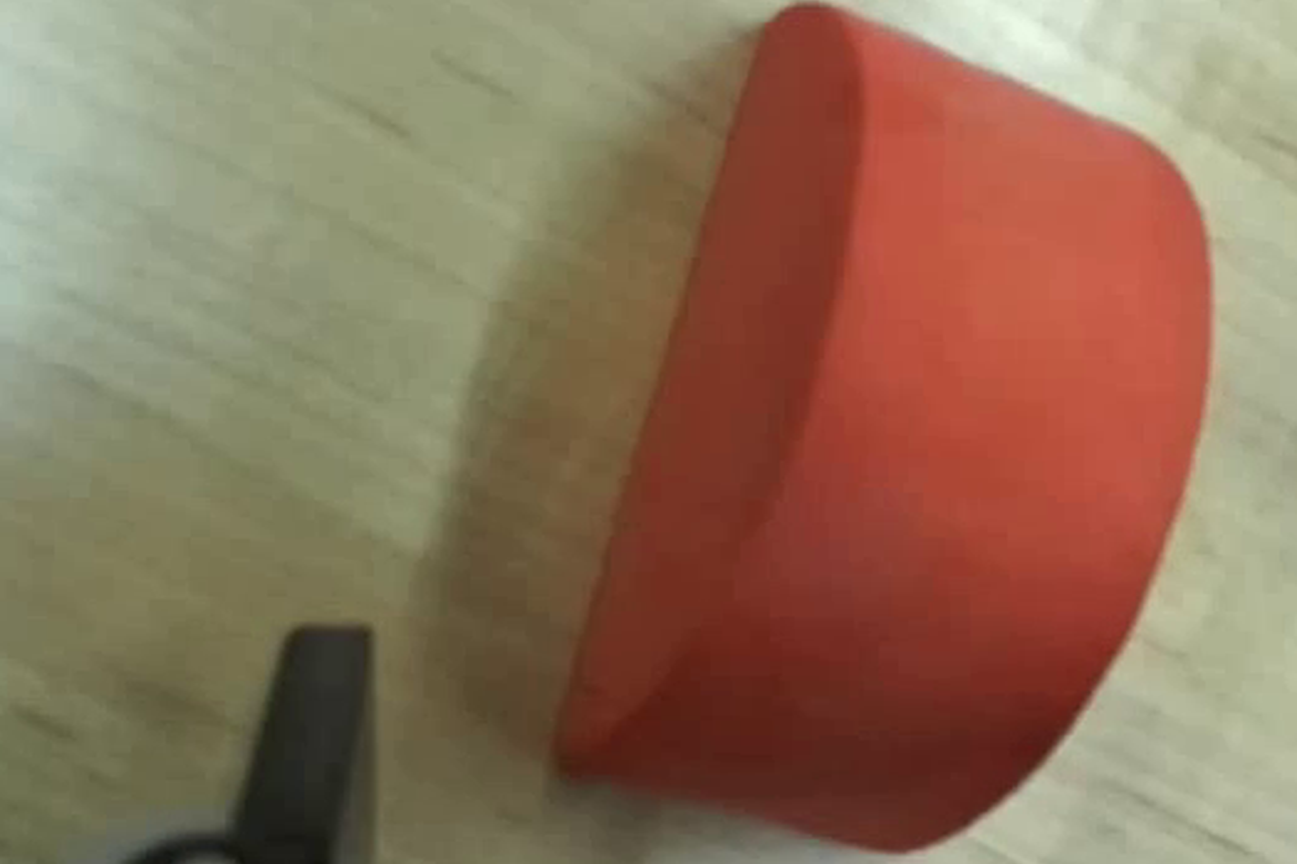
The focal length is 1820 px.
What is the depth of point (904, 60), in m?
0.167
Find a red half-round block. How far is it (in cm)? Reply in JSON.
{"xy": [899, 432], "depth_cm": 15.0}
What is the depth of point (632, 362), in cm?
19.2
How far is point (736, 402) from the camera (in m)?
0.166
